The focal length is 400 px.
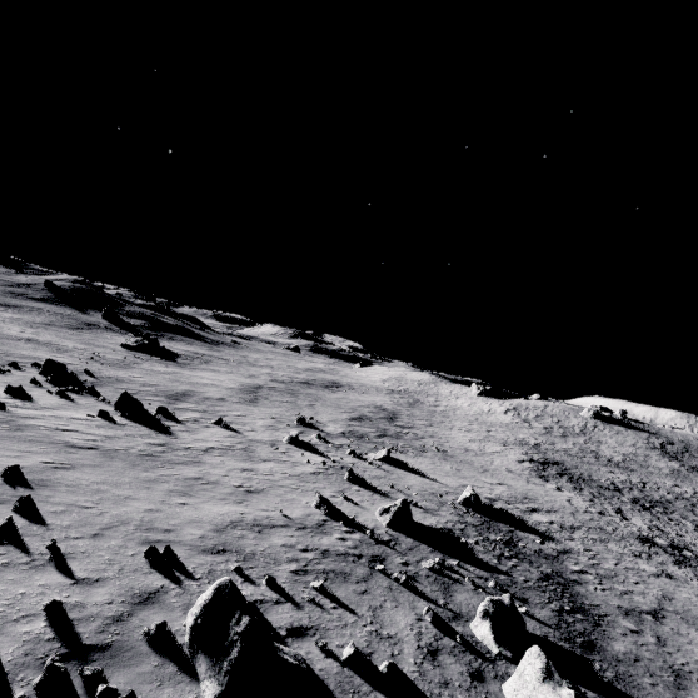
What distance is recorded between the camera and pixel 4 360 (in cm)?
3021

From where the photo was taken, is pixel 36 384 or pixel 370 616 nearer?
pixel 370 616

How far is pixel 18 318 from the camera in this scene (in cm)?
6013

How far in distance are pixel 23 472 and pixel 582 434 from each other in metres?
72.8

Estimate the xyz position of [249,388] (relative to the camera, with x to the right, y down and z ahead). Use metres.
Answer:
(-12.35, 5.07, 48.61)

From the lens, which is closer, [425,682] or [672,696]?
[425,682]

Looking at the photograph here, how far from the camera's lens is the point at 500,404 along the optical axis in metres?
80.1

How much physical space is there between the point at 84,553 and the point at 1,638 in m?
2.83

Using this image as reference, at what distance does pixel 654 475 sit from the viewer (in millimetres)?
51011

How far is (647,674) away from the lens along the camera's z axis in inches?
438

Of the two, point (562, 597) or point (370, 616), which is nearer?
point (370, 616)

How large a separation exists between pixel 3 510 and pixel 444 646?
1072cm

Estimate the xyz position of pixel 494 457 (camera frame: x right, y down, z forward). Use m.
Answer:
(15.18, 11.56, 42.36)

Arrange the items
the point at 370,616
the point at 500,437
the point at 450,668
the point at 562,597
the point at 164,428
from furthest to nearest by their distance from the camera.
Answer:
the point at 500,437 > the point at 164,428 > the point at 562,597 > the point at 370,616 > the point at 450,668

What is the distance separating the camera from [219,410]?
106ft

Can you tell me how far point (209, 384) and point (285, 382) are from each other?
67.3 ft

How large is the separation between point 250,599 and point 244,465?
11.1 m

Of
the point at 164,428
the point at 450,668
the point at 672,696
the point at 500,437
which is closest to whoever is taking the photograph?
the point at 450,668

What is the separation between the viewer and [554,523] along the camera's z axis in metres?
24.4

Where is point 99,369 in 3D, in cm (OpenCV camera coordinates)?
(-2368, 211, 3677)

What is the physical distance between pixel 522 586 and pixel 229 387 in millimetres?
37536

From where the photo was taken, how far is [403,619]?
9.92 meters

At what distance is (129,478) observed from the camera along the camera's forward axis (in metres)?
13.3
